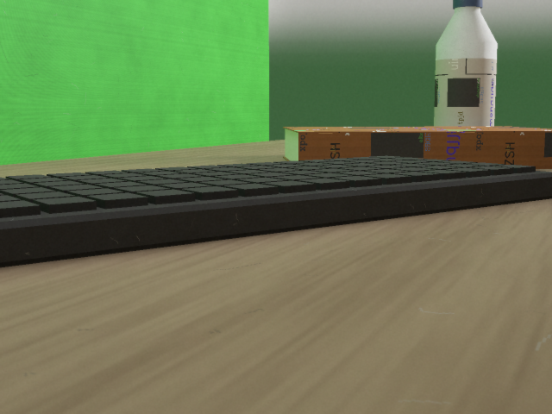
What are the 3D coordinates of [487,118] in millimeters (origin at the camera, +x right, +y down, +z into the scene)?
(217, -91, 754)

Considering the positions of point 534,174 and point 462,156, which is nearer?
point 534,174

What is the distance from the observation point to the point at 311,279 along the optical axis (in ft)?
0.68

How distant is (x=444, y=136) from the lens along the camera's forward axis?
1.875 ft

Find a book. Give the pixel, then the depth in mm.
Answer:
[423, 143], 571 mm

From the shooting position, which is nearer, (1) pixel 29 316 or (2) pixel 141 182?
(1) pixel 29 316

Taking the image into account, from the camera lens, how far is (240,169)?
37.3 centimetres

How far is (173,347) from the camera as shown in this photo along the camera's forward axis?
148 mm

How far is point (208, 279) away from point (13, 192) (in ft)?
0.34

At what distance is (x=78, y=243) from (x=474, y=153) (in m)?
0.41

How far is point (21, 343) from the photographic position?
150 mm

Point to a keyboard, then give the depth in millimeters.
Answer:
[239,202], 271 millimeters

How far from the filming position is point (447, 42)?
2.461 feet

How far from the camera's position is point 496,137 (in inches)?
22.61

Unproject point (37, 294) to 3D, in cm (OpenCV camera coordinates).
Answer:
(-6.2, 2.3, 19.0)

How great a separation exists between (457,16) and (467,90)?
7.8 centimetres

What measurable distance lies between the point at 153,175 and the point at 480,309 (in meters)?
0.20

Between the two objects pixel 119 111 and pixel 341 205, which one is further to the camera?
pixel 119 111

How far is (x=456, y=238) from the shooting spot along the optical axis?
0.890 ft
